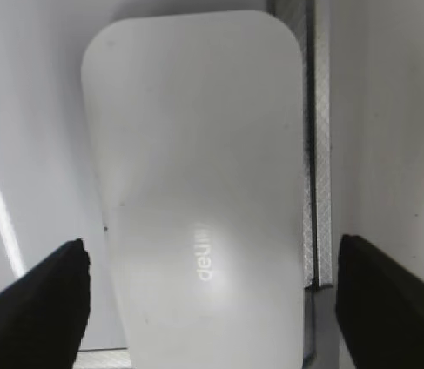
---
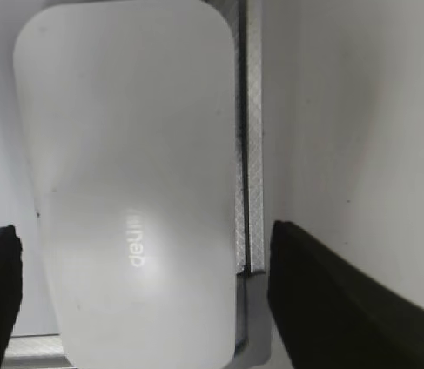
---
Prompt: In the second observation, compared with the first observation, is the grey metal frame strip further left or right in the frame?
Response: left

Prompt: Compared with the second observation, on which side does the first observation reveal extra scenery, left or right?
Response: left

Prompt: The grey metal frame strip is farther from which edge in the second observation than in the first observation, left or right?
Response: right

